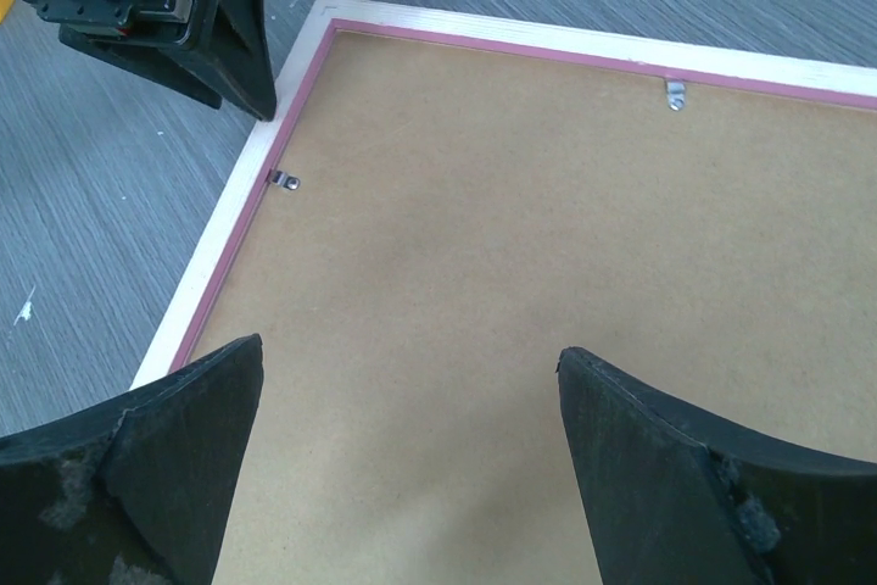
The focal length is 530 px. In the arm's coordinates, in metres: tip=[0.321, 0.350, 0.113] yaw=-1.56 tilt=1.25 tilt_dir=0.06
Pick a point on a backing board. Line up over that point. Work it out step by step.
Backing board: at (484, 244)
Spot straight below the gripper: (444, 404)
Offset right in the image ≈ 0.021 m
Offset up in the image ≈ 0.076 m
Image right, in the arm's axes = (cos(yaw), sin(yaw)) = (cos(-1.56), sin(-1.56)) = (0.011, -1.000)
Image up, in the arm's axes = (-sin(yaw), cos(yaw)) = (1.000, 0.011)
Move = offset right × image right + offset up × image up = 0.021 × (0.011, -1.000) + 0.076 × (1.000, 0.011) = (0.076, -0.020) m
New position = tip + move = (0.321, 0.350) + (0.076, -0.020) = (0.397, 0.330) m
Distance to move = √(0.076² + (-0.020)²) = 0.079 m
Lined up before the move (within 0.02 m)? 0.079 ≥ 0.02, so no
